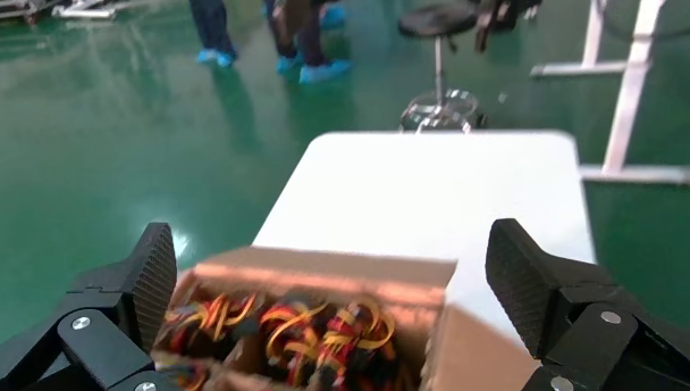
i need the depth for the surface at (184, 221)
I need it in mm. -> ~2019 mm
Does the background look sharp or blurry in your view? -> Somewhat blurry
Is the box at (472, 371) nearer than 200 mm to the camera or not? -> no
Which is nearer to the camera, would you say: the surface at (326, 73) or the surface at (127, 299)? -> the surface at (127, 299)
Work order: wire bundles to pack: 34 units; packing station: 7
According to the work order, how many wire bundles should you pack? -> 34 units
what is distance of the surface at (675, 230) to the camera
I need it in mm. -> ~1633 mm
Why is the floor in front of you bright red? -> The floor isn't red; it is green.
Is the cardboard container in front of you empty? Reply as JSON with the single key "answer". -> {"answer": "no"}
